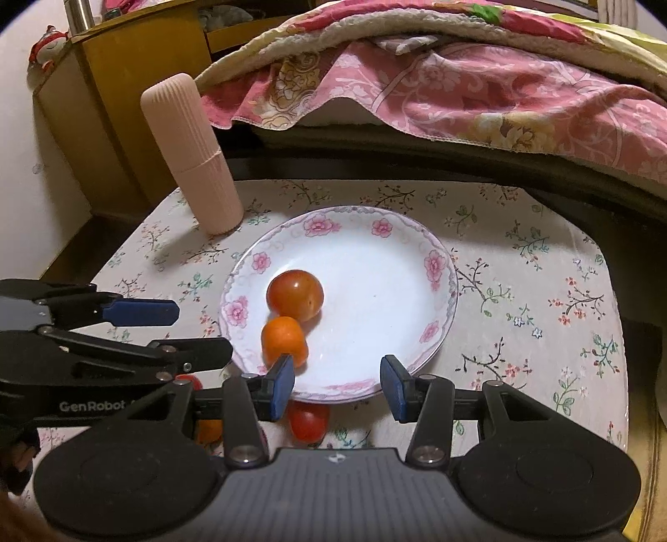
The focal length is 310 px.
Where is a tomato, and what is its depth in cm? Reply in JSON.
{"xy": [295, 294], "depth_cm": 21.7}
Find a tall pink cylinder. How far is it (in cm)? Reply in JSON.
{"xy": [172, 108], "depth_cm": 21.6}
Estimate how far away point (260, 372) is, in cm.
19.4
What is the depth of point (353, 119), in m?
0.287
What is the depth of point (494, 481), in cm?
4.4
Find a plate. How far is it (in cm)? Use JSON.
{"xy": [385, 273], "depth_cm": 25.6}
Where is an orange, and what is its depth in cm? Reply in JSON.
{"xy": [283, 335], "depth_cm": 19.1}
